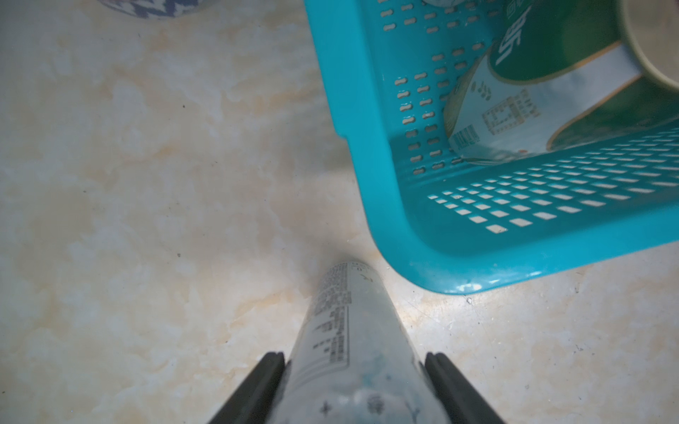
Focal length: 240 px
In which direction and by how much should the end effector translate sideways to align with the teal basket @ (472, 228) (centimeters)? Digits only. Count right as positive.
5.6
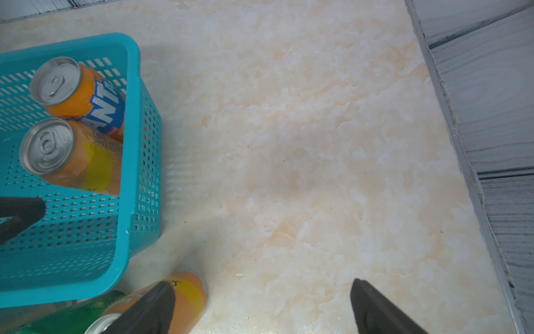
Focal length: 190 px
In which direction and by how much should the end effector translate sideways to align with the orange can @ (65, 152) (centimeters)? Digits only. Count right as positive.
-18.8
